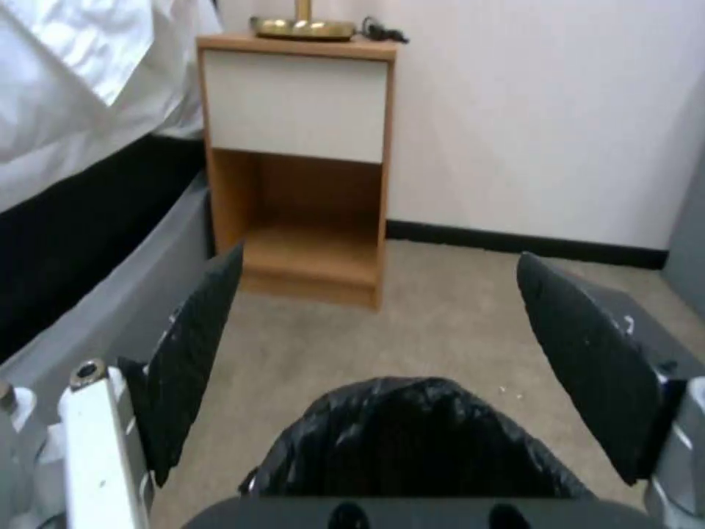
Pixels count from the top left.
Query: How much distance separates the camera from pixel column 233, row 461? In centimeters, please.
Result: I'd estimate 55.4 centimeters.
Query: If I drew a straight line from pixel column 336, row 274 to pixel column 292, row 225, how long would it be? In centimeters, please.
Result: Estimated: 23.2 centimeters.
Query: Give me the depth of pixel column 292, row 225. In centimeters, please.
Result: Somewhere near 100.8 centimeters.
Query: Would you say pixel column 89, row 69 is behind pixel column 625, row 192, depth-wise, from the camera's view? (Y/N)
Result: N.
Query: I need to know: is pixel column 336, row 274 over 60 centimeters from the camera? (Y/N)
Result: Y.
